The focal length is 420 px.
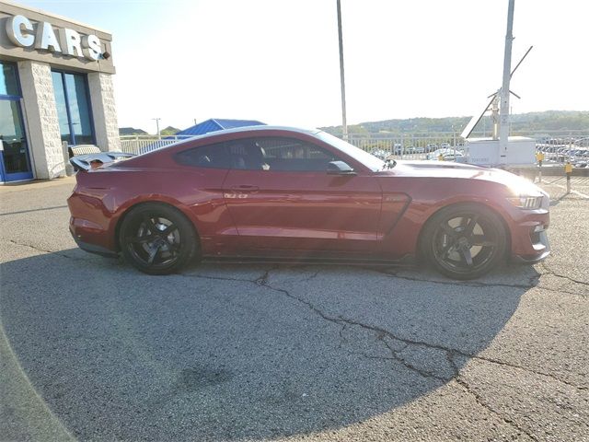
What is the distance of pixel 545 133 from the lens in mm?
14430

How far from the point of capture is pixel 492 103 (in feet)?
47.3

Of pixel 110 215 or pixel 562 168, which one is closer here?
pixel 110 215

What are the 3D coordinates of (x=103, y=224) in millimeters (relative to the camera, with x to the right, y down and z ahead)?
(-1993, 34, 4379)

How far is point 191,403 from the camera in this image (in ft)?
7.49

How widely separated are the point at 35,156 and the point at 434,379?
14.5 meters

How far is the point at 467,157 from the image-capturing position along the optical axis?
43.3 feet

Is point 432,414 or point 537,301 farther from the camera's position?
point 537,301

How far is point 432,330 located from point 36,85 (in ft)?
46.2

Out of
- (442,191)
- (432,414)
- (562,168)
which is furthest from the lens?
(562,168)

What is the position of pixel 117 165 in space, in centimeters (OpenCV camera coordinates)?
(-191, -60, 452)

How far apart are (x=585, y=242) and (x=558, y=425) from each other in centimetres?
379

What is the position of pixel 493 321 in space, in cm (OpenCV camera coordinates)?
(149, 75, 313)

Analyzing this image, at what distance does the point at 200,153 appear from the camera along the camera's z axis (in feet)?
14.4

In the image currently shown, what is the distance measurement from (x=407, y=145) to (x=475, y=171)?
10002 mm

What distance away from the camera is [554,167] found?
12.7m

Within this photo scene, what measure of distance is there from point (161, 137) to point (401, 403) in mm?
18667

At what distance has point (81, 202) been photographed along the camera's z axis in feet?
14.7

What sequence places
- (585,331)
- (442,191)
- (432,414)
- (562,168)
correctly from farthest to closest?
1. (562,168)
2. (442,191)
3. (585,331)
4. (432,414)

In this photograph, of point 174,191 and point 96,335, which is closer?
point 96,335

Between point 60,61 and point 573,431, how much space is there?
15804 millimetres

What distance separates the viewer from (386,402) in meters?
2.26

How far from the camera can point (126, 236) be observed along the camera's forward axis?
4367 mm
